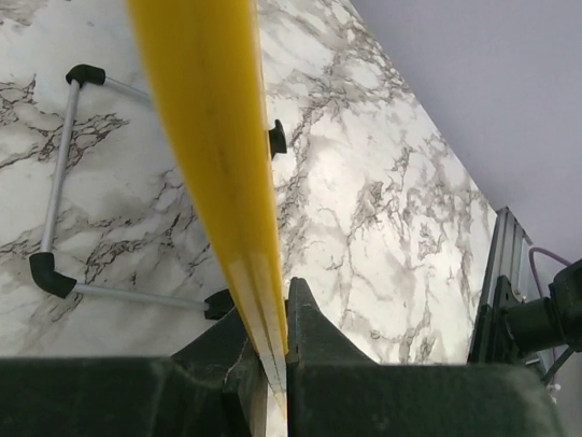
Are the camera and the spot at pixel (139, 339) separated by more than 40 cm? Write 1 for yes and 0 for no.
0
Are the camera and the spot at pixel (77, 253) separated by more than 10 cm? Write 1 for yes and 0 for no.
1
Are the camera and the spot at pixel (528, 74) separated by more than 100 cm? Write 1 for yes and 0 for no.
0
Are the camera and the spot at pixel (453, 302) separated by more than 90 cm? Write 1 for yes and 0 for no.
0
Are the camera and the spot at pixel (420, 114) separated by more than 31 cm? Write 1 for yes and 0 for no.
1
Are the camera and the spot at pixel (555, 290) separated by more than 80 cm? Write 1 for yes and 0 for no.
0
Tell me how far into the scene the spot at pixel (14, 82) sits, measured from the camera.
24.9 cm
